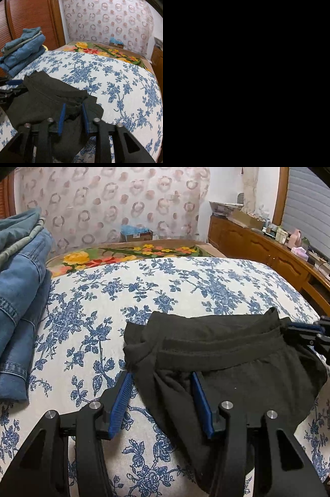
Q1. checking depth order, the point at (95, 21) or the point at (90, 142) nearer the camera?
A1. The point at (90, 142).

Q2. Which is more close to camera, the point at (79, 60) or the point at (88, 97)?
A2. The point at (88, 97).

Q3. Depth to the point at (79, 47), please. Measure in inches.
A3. ~45.6 inches.

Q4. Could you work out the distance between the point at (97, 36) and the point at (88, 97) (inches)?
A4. ~78.0 inches.

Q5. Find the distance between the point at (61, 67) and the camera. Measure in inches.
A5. ~10.3 inches.

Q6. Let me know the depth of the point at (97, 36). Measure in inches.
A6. ~67.9 inches.

